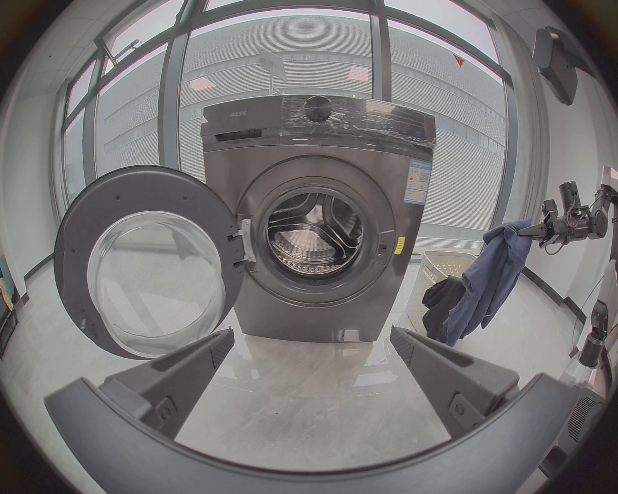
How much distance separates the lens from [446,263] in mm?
723

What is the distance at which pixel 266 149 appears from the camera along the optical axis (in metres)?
0.35

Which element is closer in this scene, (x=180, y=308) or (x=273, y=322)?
(x=180, y=308)

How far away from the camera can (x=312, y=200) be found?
0.68m

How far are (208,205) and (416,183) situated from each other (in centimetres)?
49.4

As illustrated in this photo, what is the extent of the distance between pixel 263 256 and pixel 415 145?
0.50 meters

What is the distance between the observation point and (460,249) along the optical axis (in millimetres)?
1334

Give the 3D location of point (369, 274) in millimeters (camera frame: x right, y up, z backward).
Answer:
(188, -86, -489)

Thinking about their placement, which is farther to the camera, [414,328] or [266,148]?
[414,328]

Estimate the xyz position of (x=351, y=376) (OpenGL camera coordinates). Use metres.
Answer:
(0.162, -0.490, -0.520)

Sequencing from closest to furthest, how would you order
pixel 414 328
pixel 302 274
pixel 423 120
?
pixel 423 120
pixel 302 274
pixel 414 328

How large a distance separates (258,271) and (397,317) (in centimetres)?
74.5

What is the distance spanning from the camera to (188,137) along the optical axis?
3.095ft

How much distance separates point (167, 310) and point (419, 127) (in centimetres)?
72.0

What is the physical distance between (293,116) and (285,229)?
0.50 meters

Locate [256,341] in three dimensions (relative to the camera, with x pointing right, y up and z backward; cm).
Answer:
(-22.7, -41.1, -65.2)

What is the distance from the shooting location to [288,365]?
0.56 meters

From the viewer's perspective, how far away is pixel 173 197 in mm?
260

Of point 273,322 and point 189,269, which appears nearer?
point 189,269

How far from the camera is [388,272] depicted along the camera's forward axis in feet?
1.57

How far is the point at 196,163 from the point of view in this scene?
102.8cm

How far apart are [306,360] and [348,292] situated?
13.44 inches

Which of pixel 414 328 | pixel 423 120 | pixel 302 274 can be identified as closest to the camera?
pixel 423 120
